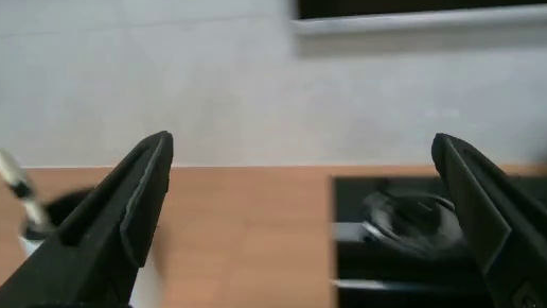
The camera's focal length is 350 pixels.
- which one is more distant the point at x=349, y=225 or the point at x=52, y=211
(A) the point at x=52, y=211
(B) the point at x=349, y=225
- B
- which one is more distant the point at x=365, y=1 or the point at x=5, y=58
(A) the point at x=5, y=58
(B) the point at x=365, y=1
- A
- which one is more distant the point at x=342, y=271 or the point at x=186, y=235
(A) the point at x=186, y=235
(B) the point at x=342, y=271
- A
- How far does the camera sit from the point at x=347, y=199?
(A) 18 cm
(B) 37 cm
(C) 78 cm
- C
